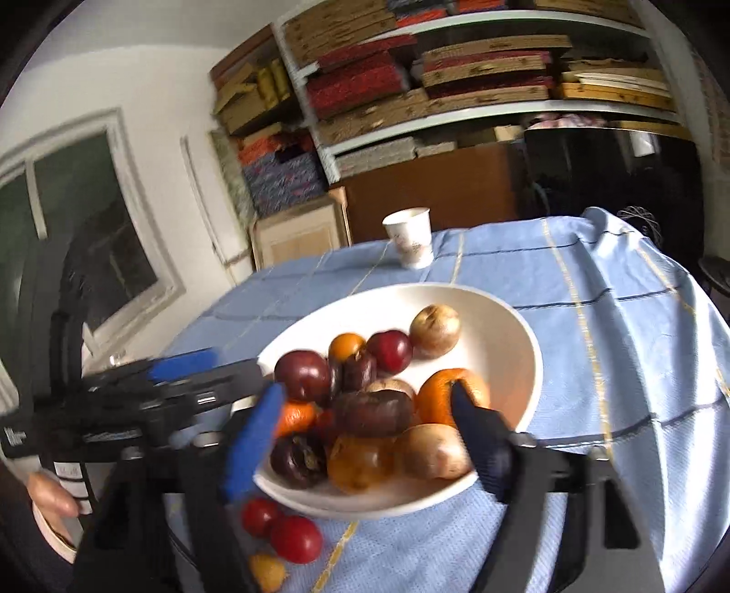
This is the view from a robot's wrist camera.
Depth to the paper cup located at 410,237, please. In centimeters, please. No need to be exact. Around 41 cm
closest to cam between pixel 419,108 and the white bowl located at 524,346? The white bowl located at 524,346
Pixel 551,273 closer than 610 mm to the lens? Yes
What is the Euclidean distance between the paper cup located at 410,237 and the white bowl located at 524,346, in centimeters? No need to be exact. Around 27 cm
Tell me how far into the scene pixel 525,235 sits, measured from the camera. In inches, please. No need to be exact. Around 16 in
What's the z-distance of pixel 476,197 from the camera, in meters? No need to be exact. Around 1.06 m
